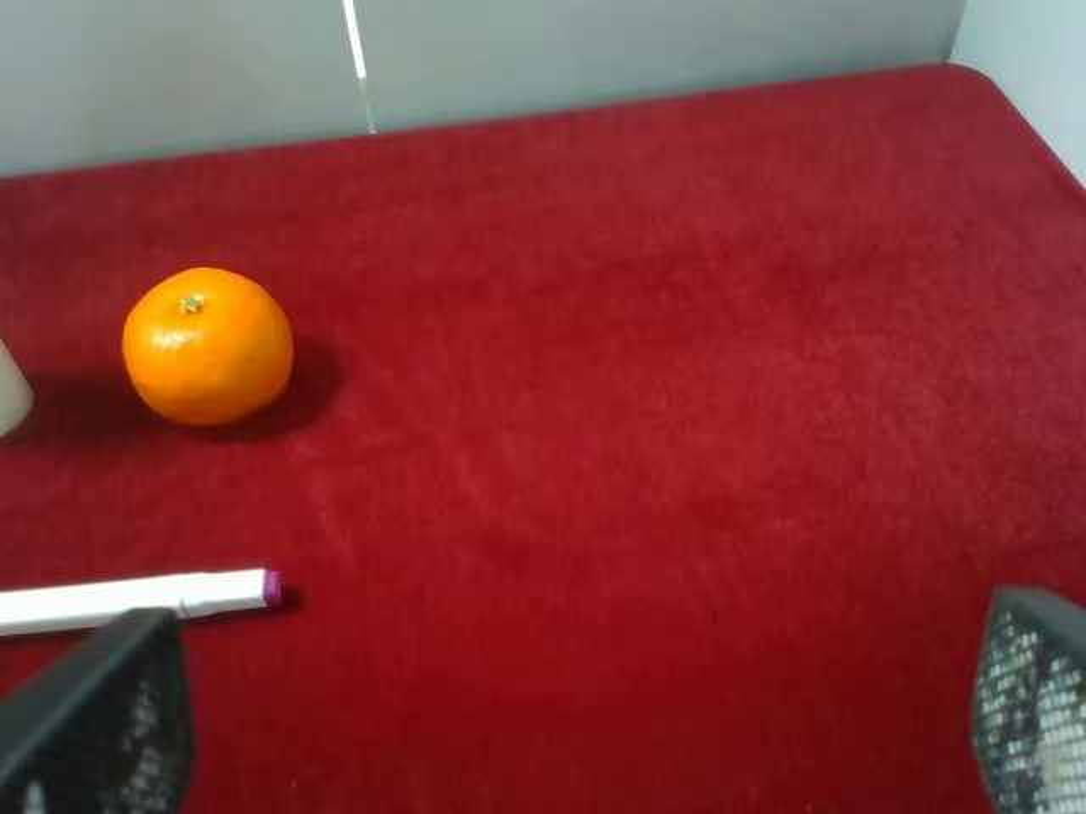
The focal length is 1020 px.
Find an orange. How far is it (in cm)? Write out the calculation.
Location: (209, 348)
Endpoints: (135, 382), (280, 309)
Apparent span = sqrt((280 - 135)^2 + (382 - 309)^2) = 162 px
Actual span ≈ 7.2 cm
Distance from the camera = focal length * actual span / apparent span = 1020 * 7.2 / 162 = 45.3 cm
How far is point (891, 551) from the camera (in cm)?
43.2
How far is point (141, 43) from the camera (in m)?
0.608
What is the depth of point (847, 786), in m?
0.368
